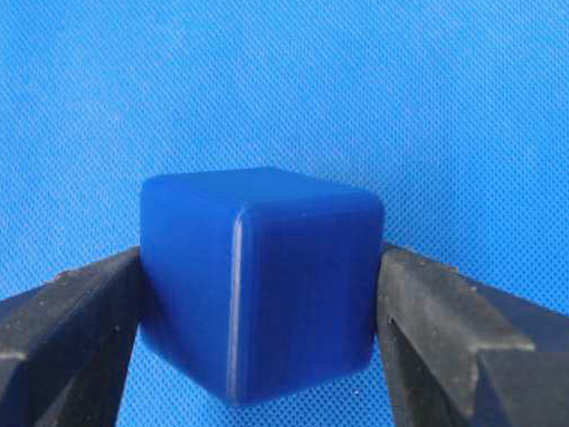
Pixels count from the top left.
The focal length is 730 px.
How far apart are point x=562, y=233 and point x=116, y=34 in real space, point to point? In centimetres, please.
Best guess: 12.9 centimetres.
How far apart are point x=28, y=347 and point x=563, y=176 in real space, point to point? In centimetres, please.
Best guess: 14.4 centimetres.
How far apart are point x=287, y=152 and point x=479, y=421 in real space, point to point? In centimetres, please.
Best guess: 11.1 centimetres.
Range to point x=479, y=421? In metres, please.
Its depth is about 0.091 metres.
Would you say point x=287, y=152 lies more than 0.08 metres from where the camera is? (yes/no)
Yes.
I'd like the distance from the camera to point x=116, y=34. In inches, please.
Roughly 7.9 inches from the viewpoint.
